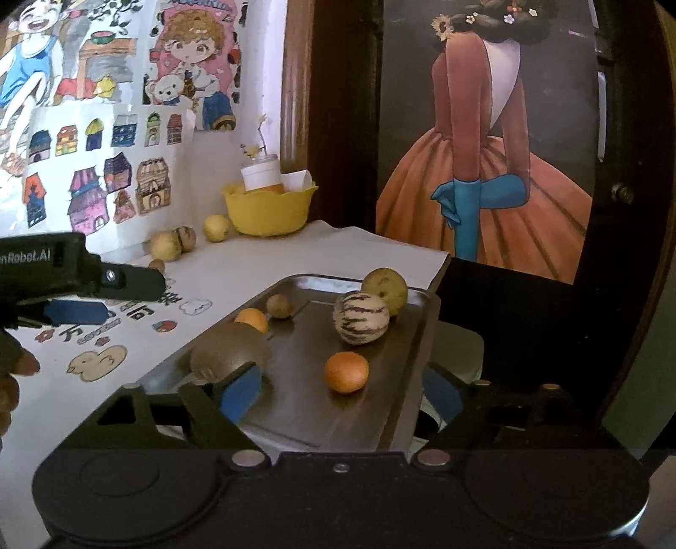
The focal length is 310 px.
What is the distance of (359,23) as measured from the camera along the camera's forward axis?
667 mm

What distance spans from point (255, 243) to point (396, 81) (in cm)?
57.7

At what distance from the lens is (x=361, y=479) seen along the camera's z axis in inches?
2.01

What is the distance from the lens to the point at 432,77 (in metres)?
0.66

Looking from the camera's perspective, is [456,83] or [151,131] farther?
[456,83]

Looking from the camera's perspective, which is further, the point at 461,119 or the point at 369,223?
the point at 369,223

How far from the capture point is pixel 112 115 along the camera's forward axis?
36.0 centimetres

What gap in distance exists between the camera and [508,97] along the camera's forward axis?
0.59 metres

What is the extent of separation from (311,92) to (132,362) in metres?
0.66

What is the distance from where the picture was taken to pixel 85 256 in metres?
0.10

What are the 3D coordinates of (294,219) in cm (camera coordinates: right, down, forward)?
(-9.4, -14.1, 61.5)

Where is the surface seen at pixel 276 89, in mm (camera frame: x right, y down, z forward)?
(-158, -492, 647)

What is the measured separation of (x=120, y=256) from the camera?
46.2 cm

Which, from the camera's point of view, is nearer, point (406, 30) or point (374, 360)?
point (374, 360)

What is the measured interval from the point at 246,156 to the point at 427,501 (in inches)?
30.58

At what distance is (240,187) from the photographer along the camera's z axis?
2.095ft

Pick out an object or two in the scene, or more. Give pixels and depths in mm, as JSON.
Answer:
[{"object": "yellow bowl", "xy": [270, 211], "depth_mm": 573}, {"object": "yellow fruit", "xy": [165, 246], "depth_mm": 473}, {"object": "green-brown fruit", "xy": [385, 290], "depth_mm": 313}, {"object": "dark metal tray", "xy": [405, 393], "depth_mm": 215}, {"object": "lemon", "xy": [216, 228], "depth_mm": 582}, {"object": "striped melon", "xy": [360, 318], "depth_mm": 269}]

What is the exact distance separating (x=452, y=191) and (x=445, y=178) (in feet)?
0.12
